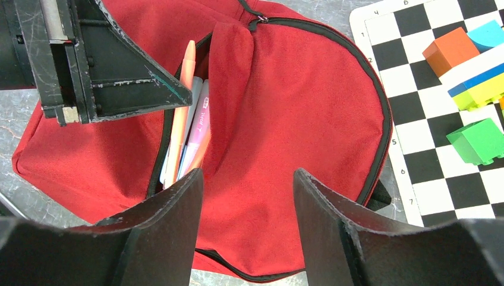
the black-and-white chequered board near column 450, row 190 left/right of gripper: right
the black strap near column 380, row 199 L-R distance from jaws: 0.16 meters to the right
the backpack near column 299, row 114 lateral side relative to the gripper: right
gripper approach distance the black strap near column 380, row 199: 0.06 meters
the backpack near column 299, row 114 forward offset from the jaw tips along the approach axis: 0.13 meters
